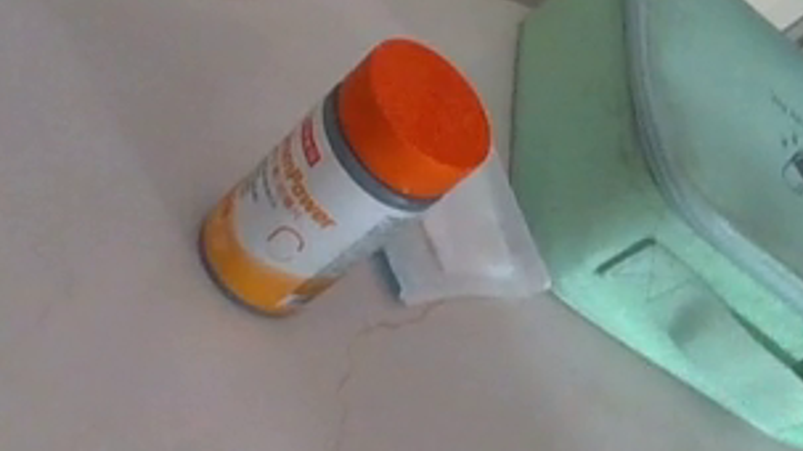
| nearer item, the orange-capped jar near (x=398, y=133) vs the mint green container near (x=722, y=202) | orange-capped jar |
